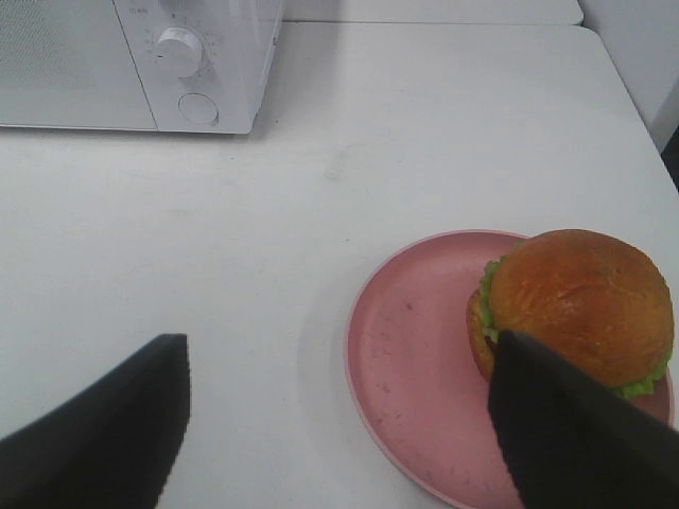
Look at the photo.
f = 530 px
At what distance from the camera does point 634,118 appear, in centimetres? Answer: I'd say 56.4 cm.
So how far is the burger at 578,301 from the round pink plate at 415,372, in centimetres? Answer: The distance is about 13.0 cm.
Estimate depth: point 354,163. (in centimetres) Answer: Its depth is about 52.1 cm.
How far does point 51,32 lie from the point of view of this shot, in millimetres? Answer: Roughly 454 mm from the viewpoint.
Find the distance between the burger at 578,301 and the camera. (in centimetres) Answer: Looks like 28.0 cm.
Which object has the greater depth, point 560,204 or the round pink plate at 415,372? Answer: I'd go with point 560,204.
